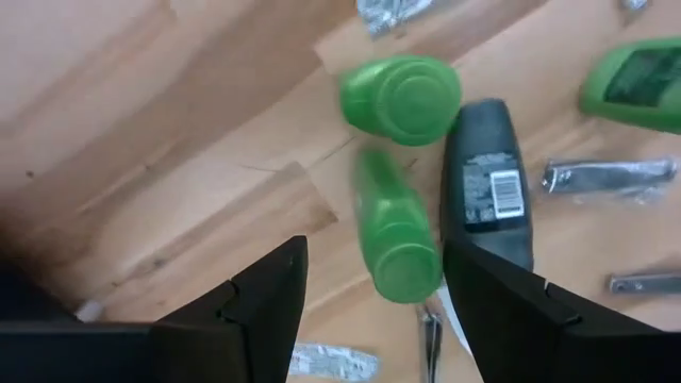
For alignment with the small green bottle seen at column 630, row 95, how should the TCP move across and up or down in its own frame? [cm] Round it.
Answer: 12 cm to the right, 5 cm up.
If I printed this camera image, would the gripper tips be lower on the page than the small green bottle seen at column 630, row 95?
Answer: Yes.
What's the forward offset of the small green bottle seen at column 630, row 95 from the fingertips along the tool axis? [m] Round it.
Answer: 0.06 m.
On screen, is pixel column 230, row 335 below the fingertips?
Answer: Yes.
